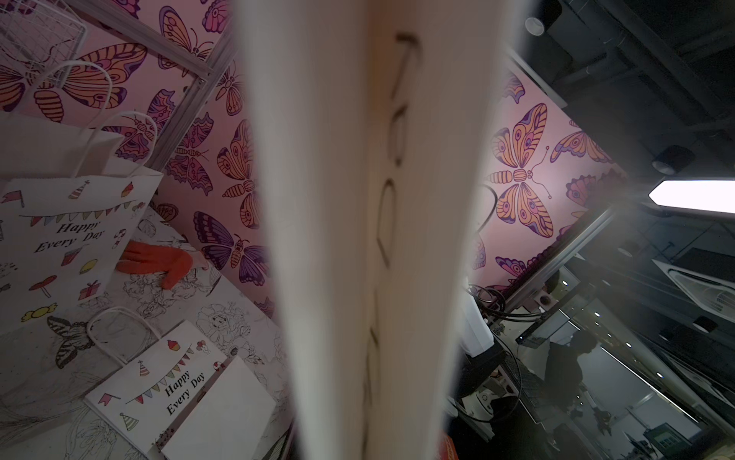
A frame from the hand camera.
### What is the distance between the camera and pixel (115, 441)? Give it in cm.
Around 36.9 centimetres

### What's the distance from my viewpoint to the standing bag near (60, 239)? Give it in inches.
Around 13.7 inches

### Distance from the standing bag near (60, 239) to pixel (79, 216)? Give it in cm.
Around 3.6 centimetres

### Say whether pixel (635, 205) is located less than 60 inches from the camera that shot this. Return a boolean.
True

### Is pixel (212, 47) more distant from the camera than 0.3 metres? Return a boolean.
True

